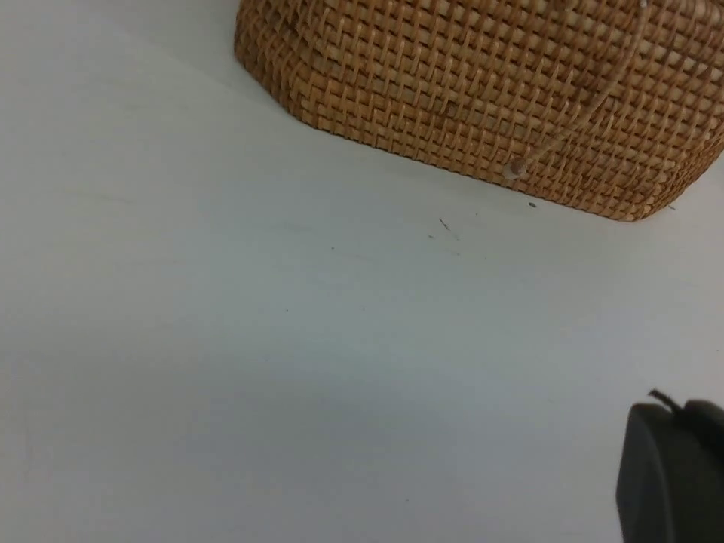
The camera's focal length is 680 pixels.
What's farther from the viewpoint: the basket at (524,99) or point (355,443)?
The basket at (524,99).

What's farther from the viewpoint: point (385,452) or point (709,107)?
Point (709,107).

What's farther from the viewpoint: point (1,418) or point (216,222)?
Point (216,222).

